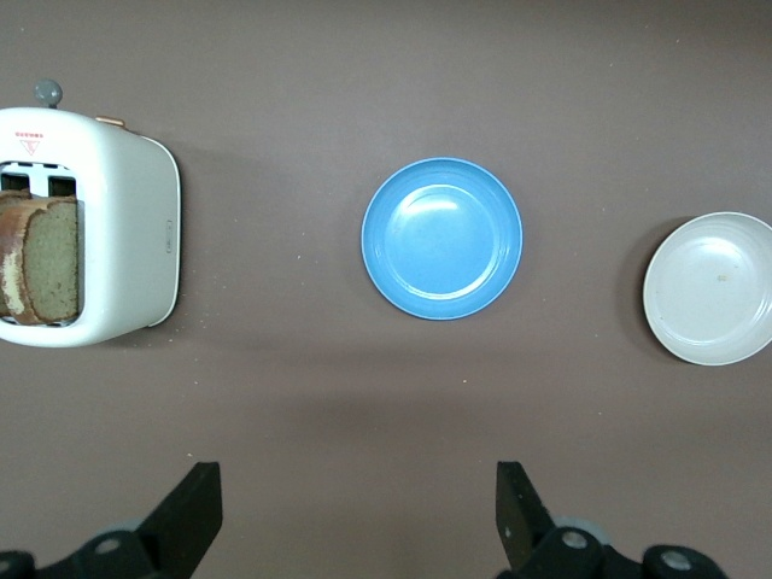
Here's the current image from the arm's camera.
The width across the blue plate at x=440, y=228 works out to 7.8 in.
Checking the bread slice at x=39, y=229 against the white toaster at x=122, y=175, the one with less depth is the bread slice.
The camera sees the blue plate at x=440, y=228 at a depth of 23.2 in.
